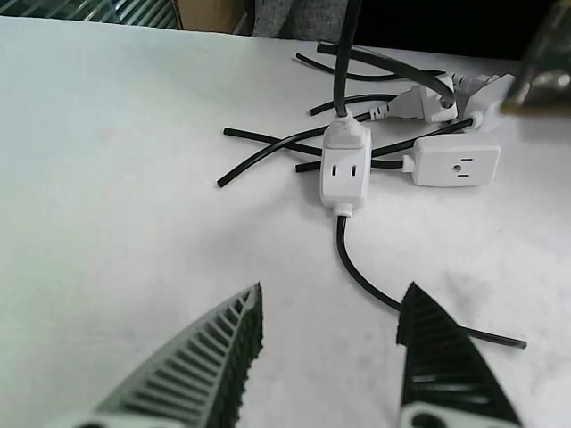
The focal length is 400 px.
How far off is the surface at (54, 125) from the surface at (254, 407)? No need to be exact. 26 centimeters
What's the range from the camera to the surface at (347, 366)? No need to be exact. 20 centimeters
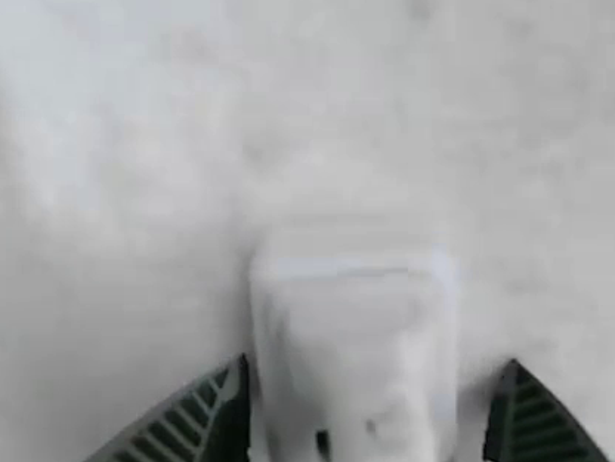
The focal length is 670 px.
How far off is the surface at (68, 450) from the surface at (416, 166)? No need to be exact. 9 centimeters
What's the range from the camera to the surface at (55, 59)? No need to be exact. 11 centimeters
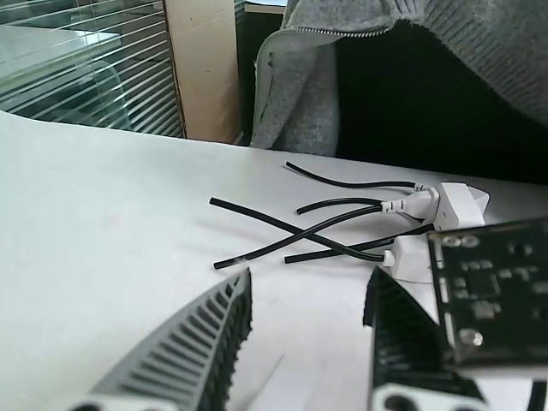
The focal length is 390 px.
How far off is the surface at (121, 103) from the surface at (84, 23)? No need to be exact. 19 centimeters
What's the range from the camera to the surface at (121, 103)? No need to be exact. 93 centimeters
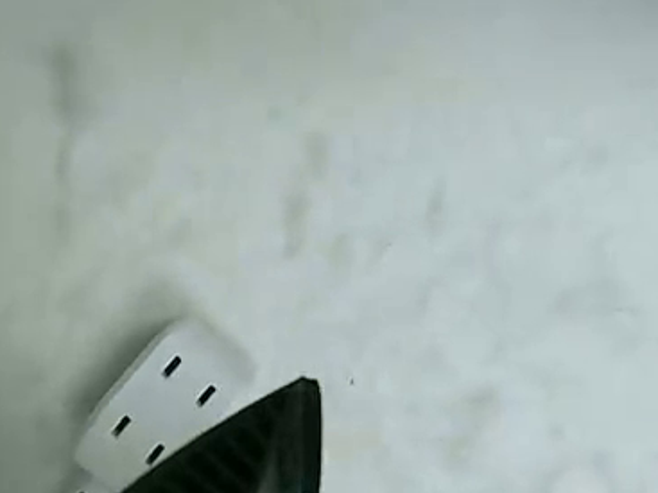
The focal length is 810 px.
How far off is the surface at (228, 459) from the surface at (90, 443)? No need to be exact. 14 centimeters
What's the range from the camera to the surface at (90, 443)? No need to be exact. 23 centimeters
